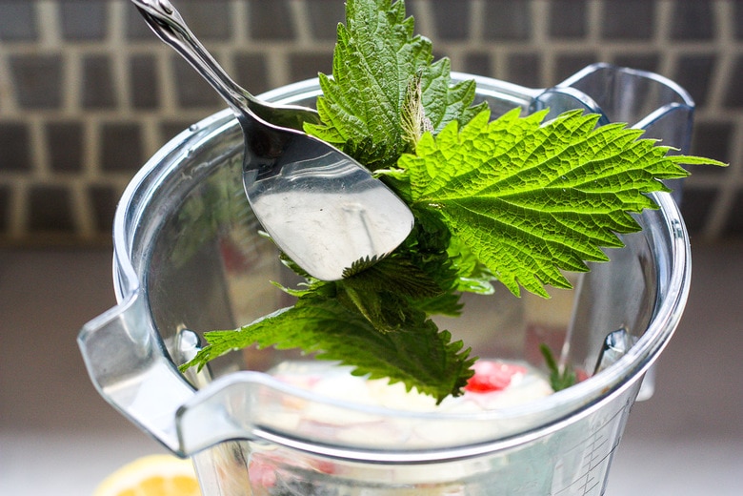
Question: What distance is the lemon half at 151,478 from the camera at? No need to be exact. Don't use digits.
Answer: Twenty-nine inches

